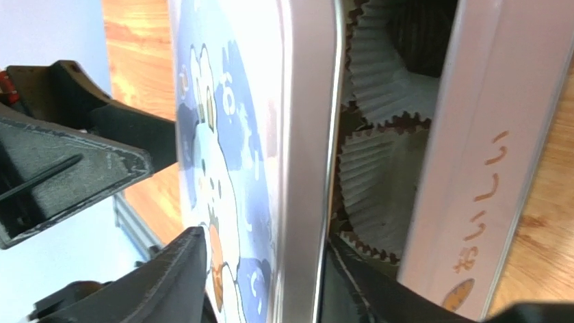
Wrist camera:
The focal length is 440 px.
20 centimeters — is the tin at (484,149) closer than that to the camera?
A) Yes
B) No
A
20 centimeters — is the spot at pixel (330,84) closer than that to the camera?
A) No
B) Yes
B
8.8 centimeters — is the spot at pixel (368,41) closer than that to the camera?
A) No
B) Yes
A
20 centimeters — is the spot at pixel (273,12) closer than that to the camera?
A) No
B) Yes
B
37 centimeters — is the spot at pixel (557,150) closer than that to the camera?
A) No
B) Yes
B
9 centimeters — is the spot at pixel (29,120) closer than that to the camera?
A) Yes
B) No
B
